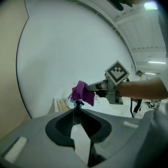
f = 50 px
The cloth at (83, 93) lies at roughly 24 centimetres from the camera.
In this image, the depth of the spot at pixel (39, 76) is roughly 33 centimetres.
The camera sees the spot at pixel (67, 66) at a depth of 46 centimetres.
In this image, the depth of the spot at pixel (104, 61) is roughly 76 centimetres.
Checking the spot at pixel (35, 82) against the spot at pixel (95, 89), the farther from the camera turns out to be the spot at pixel (35, 82).
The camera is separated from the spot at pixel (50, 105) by 41 centimetres.
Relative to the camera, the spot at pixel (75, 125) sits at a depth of 22 centimetres.
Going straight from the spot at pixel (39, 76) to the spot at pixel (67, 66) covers 28 centimetres.
